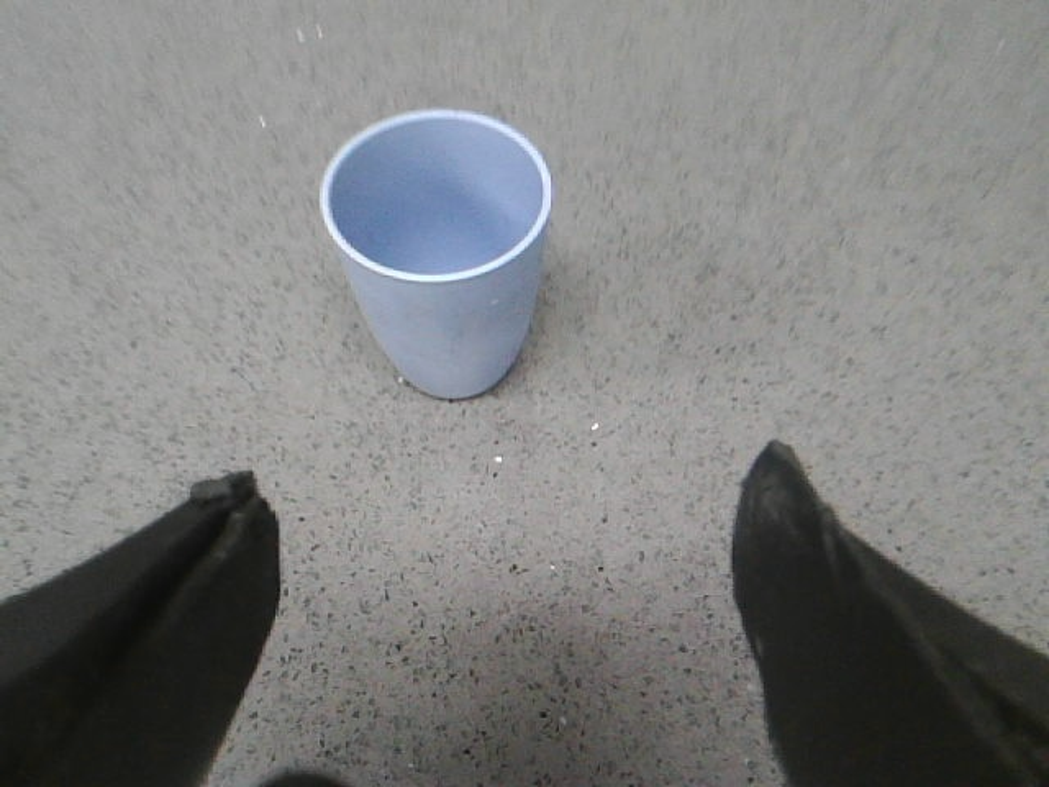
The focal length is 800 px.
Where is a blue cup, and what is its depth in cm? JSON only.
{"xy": [435, 197], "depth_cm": 32.8}
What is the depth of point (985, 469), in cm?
33.3
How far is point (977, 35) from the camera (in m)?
0.483
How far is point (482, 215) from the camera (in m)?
0.332
